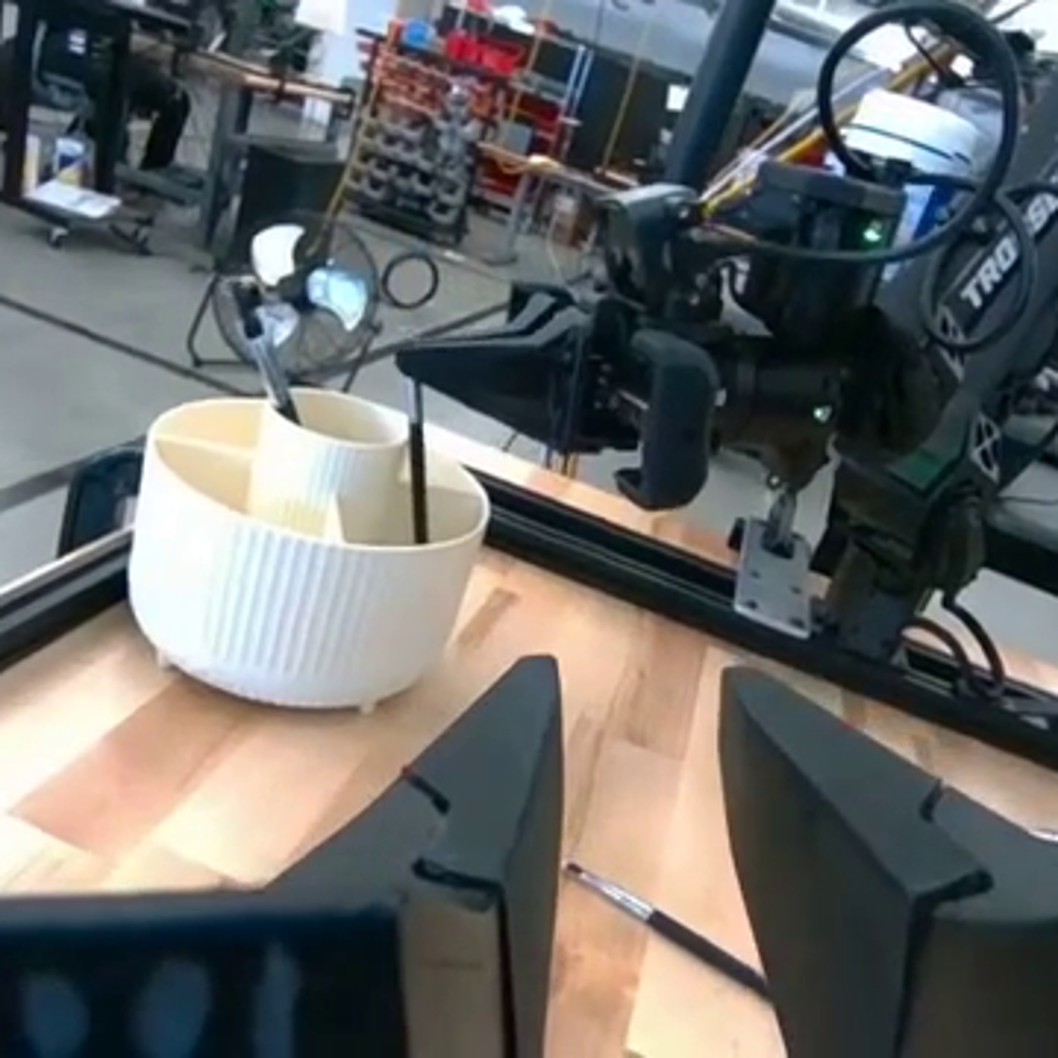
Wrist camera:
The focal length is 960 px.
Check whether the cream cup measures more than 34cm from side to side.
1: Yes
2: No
2: No
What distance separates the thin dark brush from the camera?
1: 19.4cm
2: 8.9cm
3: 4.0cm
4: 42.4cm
4: 42.4cm
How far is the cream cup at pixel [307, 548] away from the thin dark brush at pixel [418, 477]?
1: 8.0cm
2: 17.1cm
1: 8.0cm
